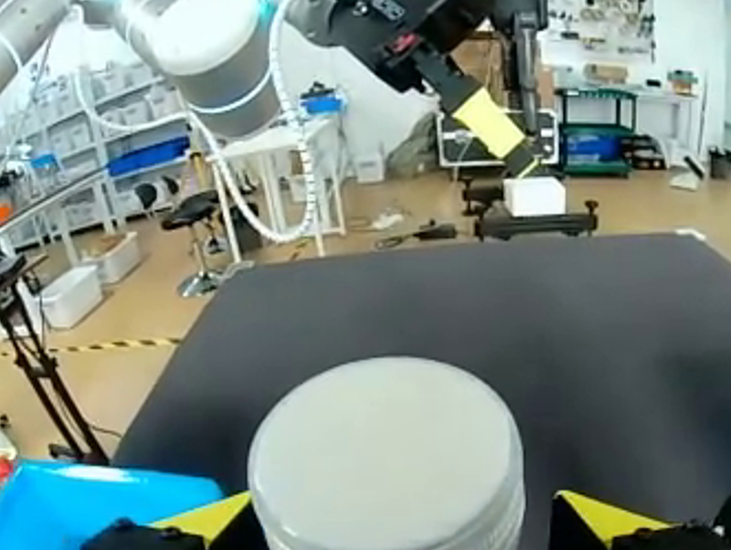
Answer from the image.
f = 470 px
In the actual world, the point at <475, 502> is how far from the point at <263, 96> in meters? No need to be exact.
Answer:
Looks like 0.45 m.
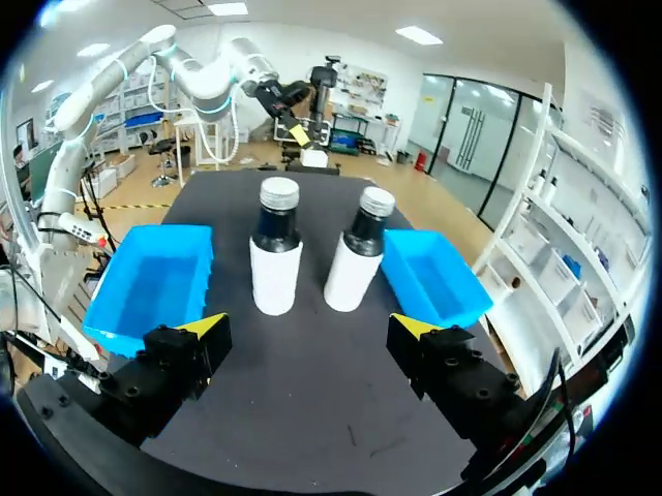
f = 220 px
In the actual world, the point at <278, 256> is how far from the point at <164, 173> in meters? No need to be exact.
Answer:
Looks like 2.76 m.
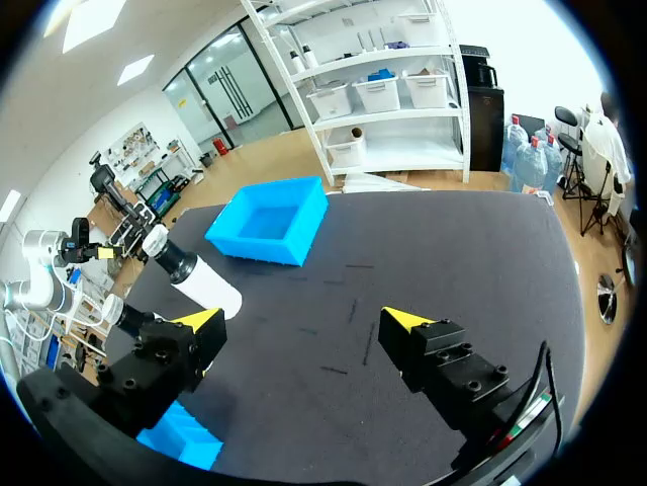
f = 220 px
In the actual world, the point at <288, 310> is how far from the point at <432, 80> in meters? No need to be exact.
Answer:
Looks like 1.35 m.
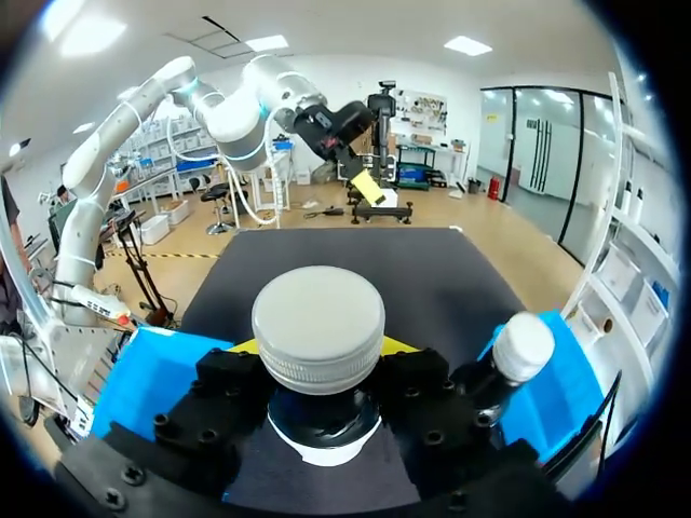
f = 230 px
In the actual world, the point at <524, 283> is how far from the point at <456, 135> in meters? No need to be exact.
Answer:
Looks like 3.49 m.
